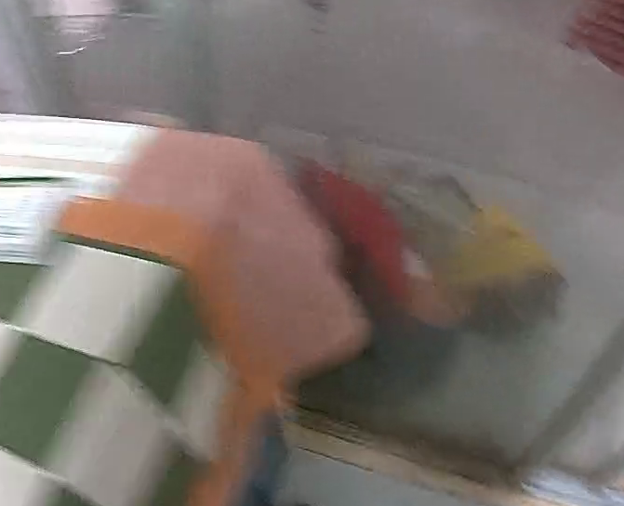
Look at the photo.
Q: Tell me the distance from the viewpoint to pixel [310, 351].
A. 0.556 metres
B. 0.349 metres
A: A
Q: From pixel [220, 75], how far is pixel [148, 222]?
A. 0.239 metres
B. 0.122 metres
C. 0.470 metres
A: A
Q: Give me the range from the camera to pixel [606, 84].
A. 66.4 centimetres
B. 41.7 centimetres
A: B
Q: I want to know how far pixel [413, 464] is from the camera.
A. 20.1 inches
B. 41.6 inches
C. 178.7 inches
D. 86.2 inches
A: B
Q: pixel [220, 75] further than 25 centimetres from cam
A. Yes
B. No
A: A
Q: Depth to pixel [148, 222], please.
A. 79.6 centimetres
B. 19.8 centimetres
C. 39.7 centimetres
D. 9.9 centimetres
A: C
